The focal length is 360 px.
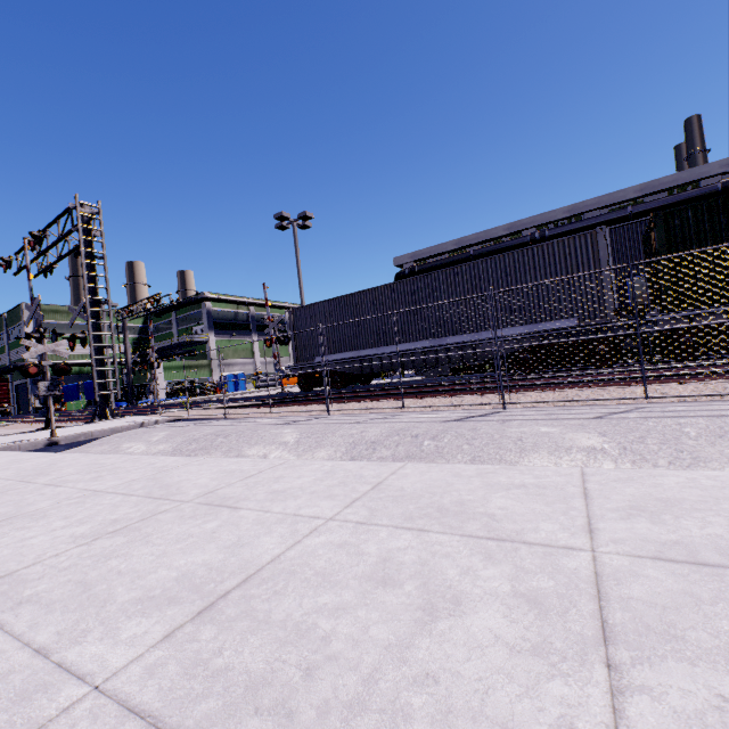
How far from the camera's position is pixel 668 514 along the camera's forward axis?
1797mm

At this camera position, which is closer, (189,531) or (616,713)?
(616,713)

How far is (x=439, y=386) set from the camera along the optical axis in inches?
428

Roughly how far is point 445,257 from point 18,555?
99.5 ft

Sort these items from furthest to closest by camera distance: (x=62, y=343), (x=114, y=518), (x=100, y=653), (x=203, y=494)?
(x=62, y=343) > (x=203, y=494) > (x=114, y=518) > (x=100, y=653)

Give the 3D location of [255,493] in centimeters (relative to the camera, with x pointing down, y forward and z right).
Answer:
(102, 288, -86)

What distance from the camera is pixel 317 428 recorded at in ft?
23.3

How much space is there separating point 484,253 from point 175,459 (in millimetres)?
27548

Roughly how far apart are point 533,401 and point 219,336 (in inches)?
2141

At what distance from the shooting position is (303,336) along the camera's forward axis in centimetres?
1656

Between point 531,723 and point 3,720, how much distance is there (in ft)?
4.70

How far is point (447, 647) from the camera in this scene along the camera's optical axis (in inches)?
43.9

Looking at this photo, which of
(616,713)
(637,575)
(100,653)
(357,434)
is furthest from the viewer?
(357,434)

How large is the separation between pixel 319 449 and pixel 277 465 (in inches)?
83.1

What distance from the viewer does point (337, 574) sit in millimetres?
1588

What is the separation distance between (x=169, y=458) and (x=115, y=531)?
103 inches

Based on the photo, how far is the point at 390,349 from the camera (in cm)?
1396

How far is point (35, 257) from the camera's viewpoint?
16.9 meters

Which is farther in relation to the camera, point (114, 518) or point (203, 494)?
point (203, 494)

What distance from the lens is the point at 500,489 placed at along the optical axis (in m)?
2.38

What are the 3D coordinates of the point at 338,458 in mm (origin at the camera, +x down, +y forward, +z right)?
(1382, 5359, -377)

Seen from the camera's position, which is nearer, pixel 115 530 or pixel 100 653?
pixel 100 653

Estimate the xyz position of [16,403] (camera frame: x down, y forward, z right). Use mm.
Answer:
(5603, 51969, -49614)
